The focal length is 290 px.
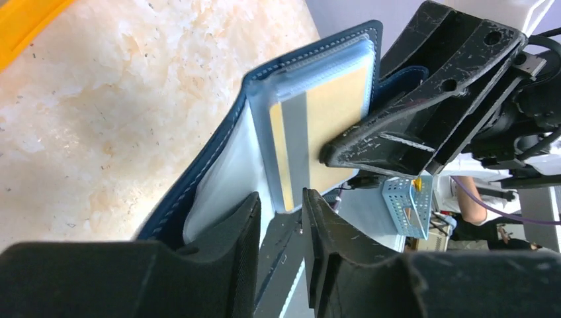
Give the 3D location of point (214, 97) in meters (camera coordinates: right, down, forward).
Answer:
(-0.094, -0.080, 0.375)

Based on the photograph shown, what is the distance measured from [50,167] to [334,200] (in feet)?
1.561

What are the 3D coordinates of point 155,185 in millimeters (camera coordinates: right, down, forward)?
(-136, 28, 299)

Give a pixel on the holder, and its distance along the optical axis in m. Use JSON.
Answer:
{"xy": [301, 59], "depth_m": 0.125}

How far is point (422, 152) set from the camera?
189 mm

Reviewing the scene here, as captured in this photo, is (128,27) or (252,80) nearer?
(252,80)

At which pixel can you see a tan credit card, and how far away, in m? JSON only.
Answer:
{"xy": [331, 125], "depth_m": 0.150}

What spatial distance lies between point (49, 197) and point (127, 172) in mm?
64

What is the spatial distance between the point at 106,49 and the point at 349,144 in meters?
0.259

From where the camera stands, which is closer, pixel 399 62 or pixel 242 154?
pixel 242 154

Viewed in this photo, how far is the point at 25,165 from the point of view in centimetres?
21.7

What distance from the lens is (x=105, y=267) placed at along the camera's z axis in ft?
0.105

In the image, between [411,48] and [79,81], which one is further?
[79,81]

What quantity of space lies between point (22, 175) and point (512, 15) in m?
0.351

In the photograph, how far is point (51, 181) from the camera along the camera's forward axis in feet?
0.751

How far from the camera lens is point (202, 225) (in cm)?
11.1

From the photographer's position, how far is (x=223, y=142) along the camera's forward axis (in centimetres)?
11.5

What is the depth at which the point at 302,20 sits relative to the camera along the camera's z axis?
590 mm

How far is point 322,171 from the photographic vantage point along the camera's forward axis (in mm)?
171
